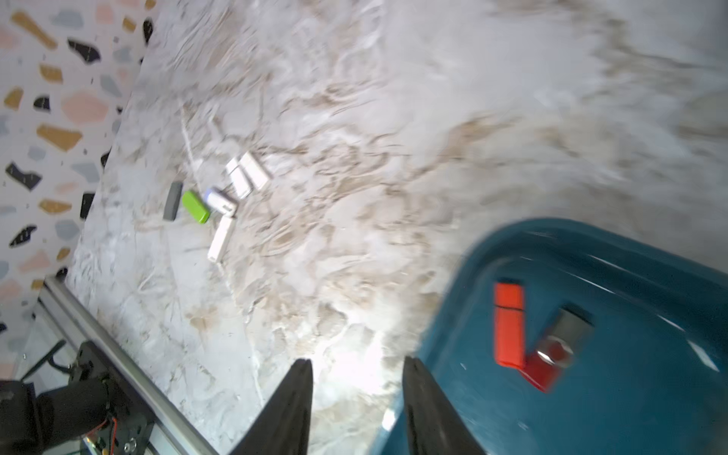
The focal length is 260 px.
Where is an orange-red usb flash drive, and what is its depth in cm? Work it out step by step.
Location: (509, 343)
Edge pixels: (495, 325), (523, 325)
Size in pixels = 523 - 495 = 28 px
Actual size ≈ 1.9 cm
Distance = focal length × actual size / size in pixels = 260 × 1.9 / 28 = 17.6 cm
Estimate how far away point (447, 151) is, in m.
0.233
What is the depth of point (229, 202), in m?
0.318
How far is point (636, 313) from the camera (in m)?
0.166
